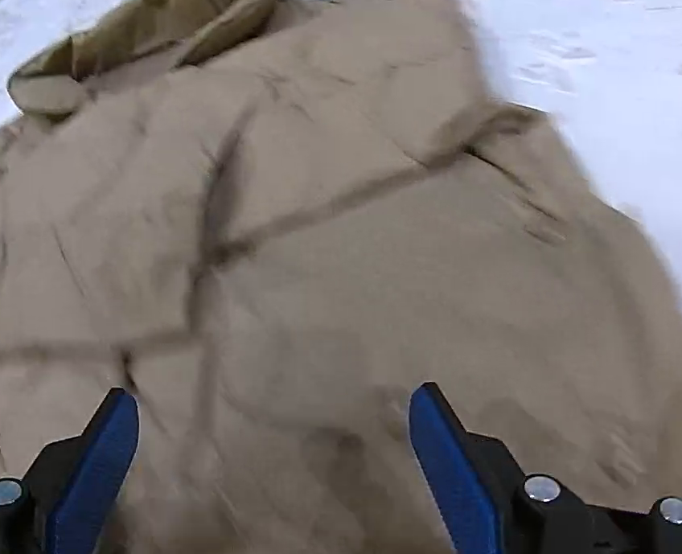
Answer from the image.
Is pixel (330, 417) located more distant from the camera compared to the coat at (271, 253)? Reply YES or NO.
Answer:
NO
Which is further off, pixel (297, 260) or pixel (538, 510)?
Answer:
Pixel (297, 260)
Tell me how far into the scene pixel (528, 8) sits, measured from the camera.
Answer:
33.5 cm
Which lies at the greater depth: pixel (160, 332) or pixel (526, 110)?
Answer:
Pixel (526, 110)
